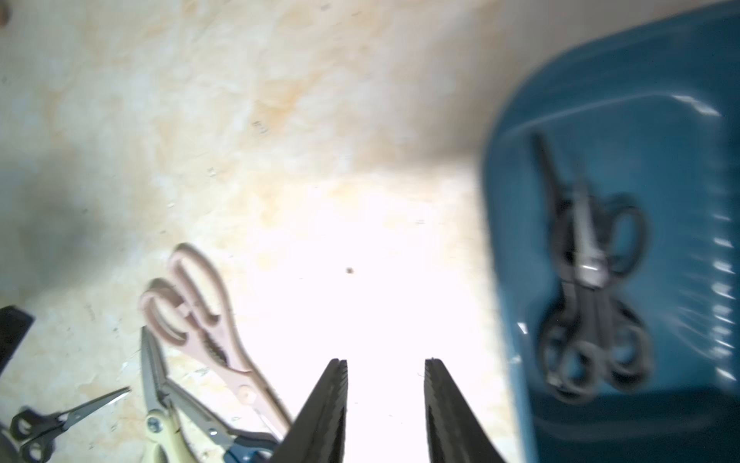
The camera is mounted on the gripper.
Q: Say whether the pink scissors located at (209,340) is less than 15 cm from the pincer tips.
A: no
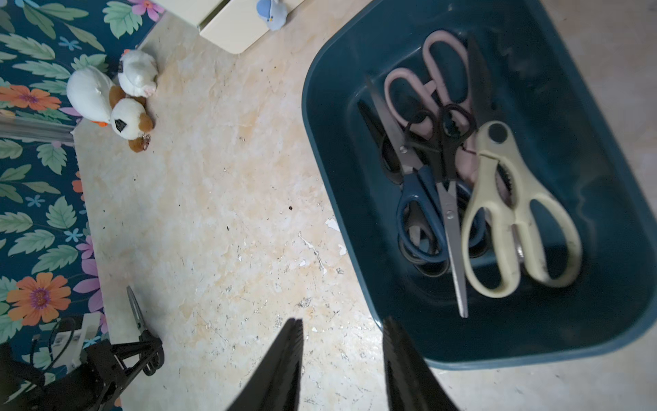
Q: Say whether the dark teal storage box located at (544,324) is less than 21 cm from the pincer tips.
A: yes
